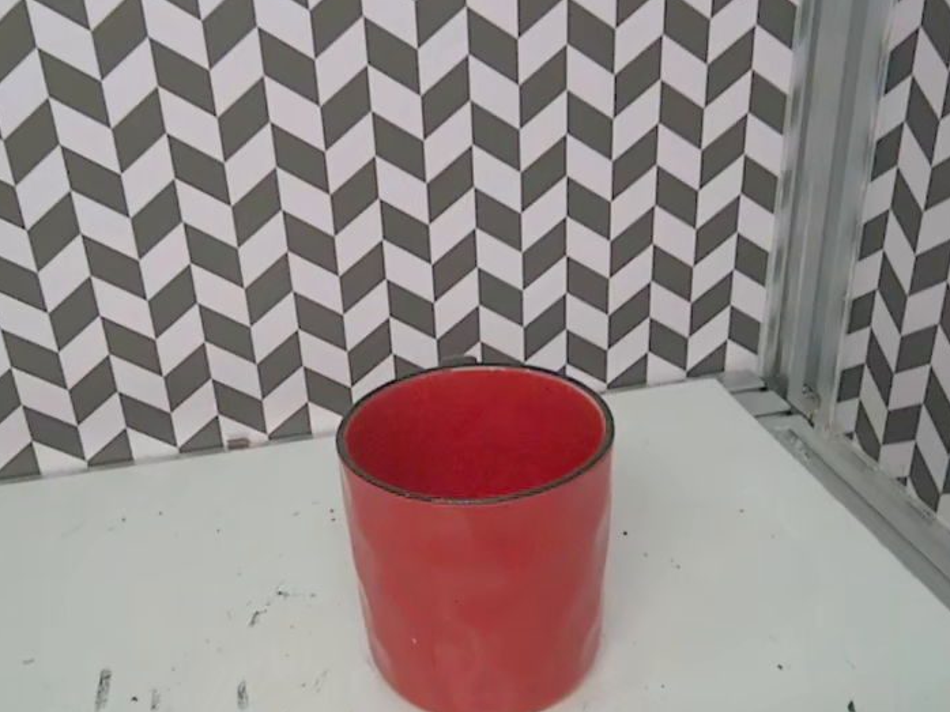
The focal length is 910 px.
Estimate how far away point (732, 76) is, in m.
0.45
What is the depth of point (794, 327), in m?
0.50
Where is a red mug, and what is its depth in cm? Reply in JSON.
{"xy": [482, 545], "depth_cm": 26.4}
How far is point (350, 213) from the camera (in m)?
0.45
